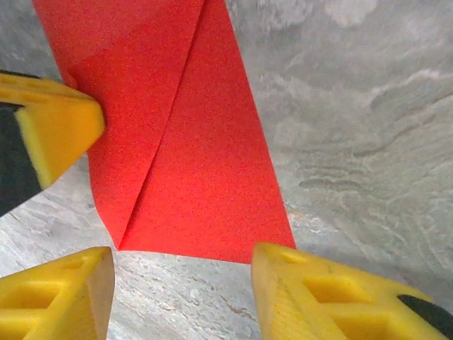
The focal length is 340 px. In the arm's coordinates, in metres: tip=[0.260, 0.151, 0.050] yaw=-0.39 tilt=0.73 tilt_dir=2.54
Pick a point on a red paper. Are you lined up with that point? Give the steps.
Red paper: at (129, 4)
Where the gripper would land if it went straight down: (248, 211)
Offset right in the image ≈ -0.052 m
Offset up in the image ≈ 0.072 m
Image right, in the arm's axes = (cos(yaw), sin(yaw)) = (cos(-0.39), sin(-0.39)) = (0.925, -0.380)
Image up, in the arm's axes = (-sin(yaw), cos(yaw)) = (0.380, 0.925)
Move = offset right * image right + offset up * image up = -0.052 * (0.925, -0.380) + 0.072 * (0.380, 0.925) = (-0.021, 0.086) m
New position = tip + move = (0.260, 0.151) + (-0.021, 0.086) = (0.239, 0.237) m
Length of the move = sqrt((-0.021)^2 + 0.086^2) = 0.089 m
Lined up (within 0.02 m)? 0.089 >= 0.02, so no
